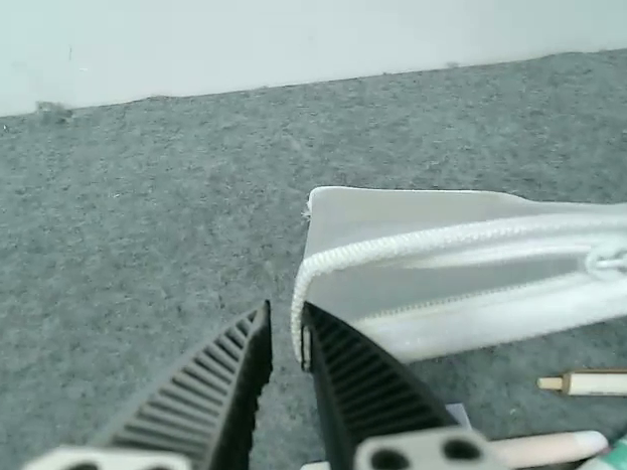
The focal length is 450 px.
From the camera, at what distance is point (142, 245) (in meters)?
0.307

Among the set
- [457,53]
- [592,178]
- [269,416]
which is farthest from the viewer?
[457,53]

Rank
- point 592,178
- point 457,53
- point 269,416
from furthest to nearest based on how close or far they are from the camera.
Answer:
point 457,53
point 592,178
point 269,416

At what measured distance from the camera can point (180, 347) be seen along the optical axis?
0.833 feet

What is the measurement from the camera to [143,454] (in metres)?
0.075

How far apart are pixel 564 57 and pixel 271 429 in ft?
1.363

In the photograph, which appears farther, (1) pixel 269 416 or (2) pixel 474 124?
(2) pixel 474 124

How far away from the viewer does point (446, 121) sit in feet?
1.240

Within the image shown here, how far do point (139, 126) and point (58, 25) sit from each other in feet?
0.479

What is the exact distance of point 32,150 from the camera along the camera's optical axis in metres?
0.381

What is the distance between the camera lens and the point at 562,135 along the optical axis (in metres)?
0.358

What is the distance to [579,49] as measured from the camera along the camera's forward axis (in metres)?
0.450

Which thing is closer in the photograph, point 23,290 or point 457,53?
point 23,290

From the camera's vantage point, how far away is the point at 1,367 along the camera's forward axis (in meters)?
0.257

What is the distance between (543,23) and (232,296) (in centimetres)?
40.5

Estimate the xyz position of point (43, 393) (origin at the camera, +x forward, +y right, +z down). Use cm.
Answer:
(24.6, -14.6, 8.6)

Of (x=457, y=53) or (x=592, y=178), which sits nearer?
(x=592, y=178)

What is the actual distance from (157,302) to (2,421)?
0.098 m

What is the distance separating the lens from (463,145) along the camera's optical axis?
1.173 ft

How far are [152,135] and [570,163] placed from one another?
1.082 feet

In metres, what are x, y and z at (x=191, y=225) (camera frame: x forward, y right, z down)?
(0.315, -0.084, -0.006)

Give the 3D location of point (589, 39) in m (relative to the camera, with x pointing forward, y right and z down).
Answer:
(0.449, 0.272, -0.192)

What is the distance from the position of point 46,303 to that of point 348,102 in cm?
27.9
